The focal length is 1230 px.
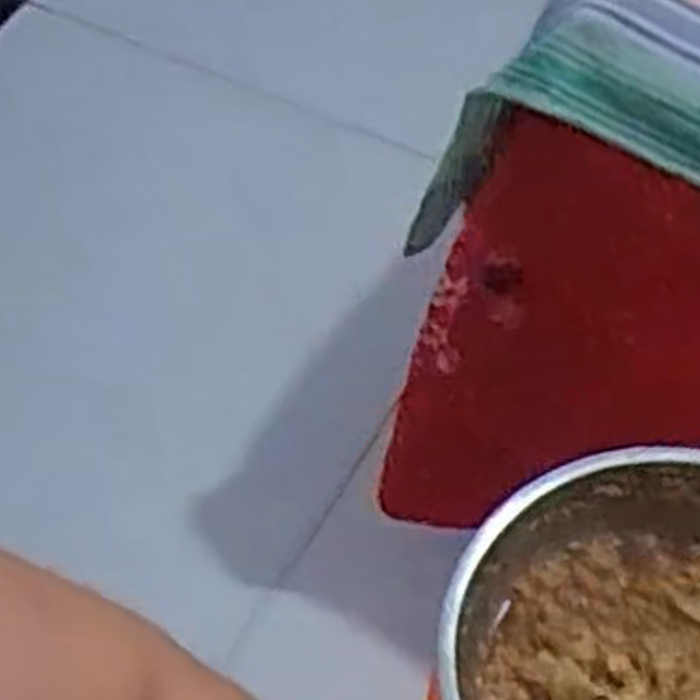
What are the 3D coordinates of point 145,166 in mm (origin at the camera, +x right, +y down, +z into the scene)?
(-162, -144, 1042)

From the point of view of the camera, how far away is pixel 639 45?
2.147 ft

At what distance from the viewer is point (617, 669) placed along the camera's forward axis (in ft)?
1.971

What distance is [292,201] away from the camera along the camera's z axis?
39.65 inches

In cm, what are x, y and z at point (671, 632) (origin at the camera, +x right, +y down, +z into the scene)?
(16.7, 14.6, 61.8)

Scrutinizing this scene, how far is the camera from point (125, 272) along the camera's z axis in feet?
3.399

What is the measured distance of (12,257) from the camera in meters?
1.040

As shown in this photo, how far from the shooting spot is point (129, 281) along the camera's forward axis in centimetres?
104.1

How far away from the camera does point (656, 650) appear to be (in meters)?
0.610

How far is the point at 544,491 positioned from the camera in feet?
2.049

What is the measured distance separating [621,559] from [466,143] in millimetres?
261

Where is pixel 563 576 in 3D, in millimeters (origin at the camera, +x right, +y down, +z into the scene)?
(116, 122, 650)

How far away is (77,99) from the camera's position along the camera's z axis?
1088 mm
